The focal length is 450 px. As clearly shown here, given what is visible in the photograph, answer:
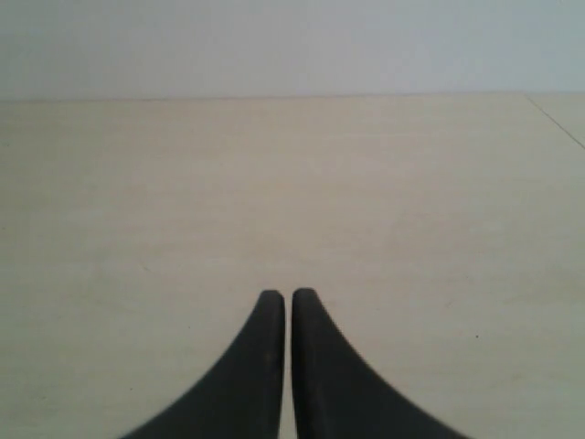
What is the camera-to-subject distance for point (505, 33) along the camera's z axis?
0.626 m

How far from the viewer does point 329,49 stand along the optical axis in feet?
2.065

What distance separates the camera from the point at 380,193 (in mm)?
463

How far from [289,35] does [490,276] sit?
0.413 meters

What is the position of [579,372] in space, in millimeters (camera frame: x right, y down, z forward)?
(187, 111, 295)

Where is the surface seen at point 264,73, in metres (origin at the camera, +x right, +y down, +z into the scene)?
(-0.038, -0.183, 0.645)

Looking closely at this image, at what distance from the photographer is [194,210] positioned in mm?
441

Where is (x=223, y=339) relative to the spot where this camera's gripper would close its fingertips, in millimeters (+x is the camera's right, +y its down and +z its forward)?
(-47, 65, 199)

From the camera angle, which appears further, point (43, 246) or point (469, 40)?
point (469, 40)

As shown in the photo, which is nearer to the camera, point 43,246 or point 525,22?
point 43,246

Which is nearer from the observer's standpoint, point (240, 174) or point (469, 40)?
point (240, 174)

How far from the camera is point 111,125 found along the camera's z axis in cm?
59.2

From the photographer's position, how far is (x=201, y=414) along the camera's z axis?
0.065 m

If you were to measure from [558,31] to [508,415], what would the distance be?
1.841ft

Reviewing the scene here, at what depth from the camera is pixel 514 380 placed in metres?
0.291

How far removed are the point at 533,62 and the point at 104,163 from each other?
0.597 metres

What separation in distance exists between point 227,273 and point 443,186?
0.248 meters

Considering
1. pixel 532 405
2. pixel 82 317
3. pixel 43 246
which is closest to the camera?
pixel 532 405

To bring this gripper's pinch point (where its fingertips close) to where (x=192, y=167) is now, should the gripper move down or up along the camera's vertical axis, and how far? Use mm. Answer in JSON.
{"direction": "up", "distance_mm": 70}

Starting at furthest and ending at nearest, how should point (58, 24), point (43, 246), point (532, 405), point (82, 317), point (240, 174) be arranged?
point (58, 24), point (240, 174), point (43, 246), point (82, 317), point (532, 405)

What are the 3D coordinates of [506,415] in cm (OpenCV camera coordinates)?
(12.9, 12.8, 27.2)

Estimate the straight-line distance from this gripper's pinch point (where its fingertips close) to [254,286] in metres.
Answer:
0.243

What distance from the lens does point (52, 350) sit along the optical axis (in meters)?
0.313

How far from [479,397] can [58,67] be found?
25.05 inches

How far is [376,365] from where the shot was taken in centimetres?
30.0

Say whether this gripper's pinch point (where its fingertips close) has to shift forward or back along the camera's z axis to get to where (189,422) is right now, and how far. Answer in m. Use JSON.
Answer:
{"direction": "back", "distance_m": 0.058}

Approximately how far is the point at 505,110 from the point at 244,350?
64.0 cm
